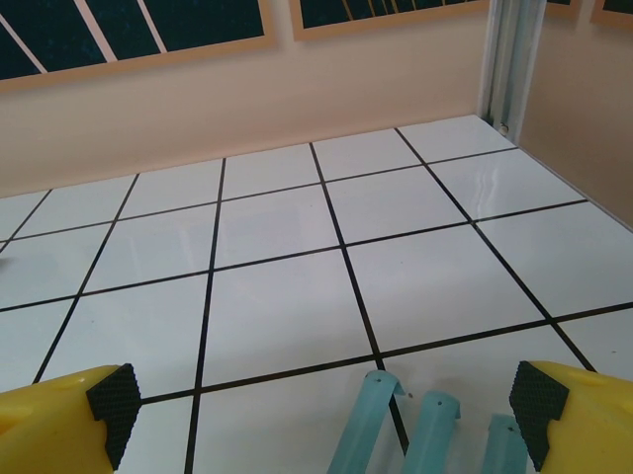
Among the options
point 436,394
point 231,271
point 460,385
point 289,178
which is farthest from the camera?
point 289,178

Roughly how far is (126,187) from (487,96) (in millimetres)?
437

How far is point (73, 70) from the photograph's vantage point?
0.409 m

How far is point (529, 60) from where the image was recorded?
1.411 ft

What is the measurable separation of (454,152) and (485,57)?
0.521ft

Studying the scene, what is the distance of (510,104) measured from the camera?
0.463m

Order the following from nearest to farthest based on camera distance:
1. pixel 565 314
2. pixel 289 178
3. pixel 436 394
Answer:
pixel 436 394 → pixel 565 314 → pixel 289 178

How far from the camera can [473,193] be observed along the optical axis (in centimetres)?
33.0

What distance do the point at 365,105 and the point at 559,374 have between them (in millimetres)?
435

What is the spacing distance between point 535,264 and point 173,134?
1.298 feet

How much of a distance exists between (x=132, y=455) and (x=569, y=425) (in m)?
0.192

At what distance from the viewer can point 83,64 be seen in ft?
1.338

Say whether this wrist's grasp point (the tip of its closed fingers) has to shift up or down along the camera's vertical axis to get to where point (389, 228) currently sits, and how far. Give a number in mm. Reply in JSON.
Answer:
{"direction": "up", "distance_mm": 44}

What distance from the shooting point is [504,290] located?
0.240 meters

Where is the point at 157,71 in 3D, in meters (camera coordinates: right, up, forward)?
(-0.172, 0.184, 0.420)

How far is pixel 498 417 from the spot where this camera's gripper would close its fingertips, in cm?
10.3

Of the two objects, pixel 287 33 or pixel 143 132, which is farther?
pixel 143 132

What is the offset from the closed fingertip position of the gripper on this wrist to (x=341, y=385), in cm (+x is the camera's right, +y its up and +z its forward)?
(1.1, -4.1, 11.0)

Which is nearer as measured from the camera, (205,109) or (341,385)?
(341,385)

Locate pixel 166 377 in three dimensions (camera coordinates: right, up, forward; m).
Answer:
(-0.085, -0.078, 0.220)

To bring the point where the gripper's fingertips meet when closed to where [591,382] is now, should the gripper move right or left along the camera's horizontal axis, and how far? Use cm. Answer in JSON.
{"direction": "right", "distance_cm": 5.2}

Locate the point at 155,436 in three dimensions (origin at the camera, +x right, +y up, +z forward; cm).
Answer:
(-8.0, -9.8, 19.3)

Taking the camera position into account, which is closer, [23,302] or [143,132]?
[23,302]

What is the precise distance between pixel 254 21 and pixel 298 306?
321 millimetres

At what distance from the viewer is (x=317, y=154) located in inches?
16.74

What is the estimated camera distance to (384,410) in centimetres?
16.2

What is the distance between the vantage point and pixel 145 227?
1.149 ft
